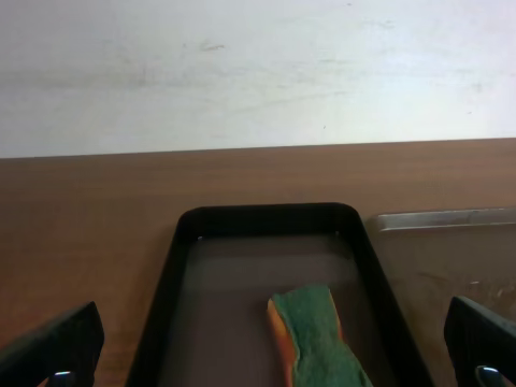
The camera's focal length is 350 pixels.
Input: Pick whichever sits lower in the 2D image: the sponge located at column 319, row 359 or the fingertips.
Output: In the 2D image, the sponge located at column 319, row 359 appears lower than the fingertips.
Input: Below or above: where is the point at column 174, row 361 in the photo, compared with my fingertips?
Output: The point at column 174, row 361 appears below the fingertips in the photo.
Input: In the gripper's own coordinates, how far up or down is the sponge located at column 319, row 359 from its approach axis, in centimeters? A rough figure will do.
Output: You'd move 13 cm down.
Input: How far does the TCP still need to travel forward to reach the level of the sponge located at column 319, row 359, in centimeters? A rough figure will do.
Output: 9 cm.
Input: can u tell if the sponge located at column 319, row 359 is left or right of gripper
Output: My answer: right.
